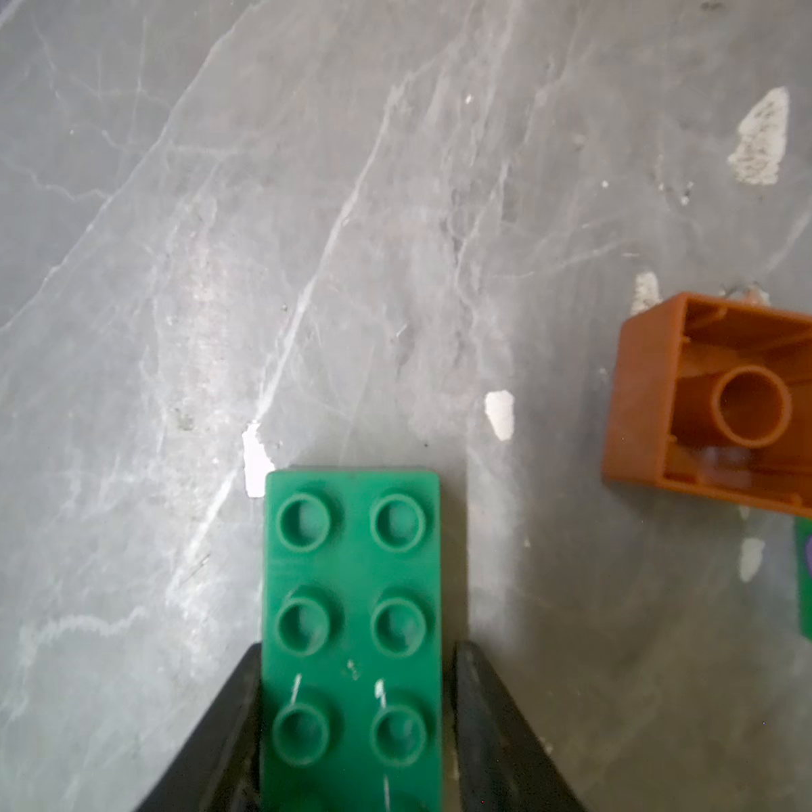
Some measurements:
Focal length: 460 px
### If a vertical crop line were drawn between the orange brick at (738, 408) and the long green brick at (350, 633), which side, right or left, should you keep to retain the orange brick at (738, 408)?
Right

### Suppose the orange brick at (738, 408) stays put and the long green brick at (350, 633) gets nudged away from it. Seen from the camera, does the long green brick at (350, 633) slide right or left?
Left

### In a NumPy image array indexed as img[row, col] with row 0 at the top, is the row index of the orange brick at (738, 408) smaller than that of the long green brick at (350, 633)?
Yes

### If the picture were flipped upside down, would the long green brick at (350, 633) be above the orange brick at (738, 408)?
Yes

